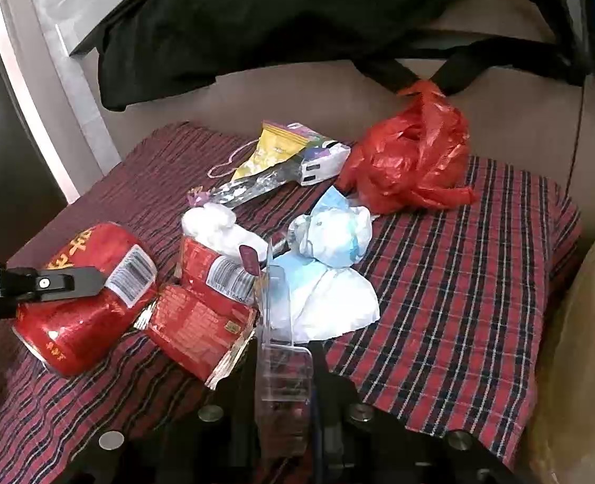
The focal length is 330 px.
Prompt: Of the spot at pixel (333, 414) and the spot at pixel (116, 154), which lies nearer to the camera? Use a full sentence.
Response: Out of the spot at pixel (333, 414) and the spot at pixel (116, 154), closest to the camera is the spot at pixel (333, 414).

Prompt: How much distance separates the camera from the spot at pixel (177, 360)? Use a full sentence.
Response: The depth of the spot at pixel (177, 360) is 16.1 centimeters.

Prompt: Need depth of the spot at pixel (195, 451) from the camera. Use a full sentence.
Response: The range from the camera to the spot at pixel (195, 451) is 5.8 centimeters.

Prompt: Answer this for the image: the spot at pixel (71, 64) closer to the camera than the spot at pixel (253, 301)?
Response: No

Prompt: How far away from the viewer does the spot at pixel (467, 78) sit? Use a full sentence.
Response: The spot at pixel (467, 78) is at a depth of 22.1 centimeters.

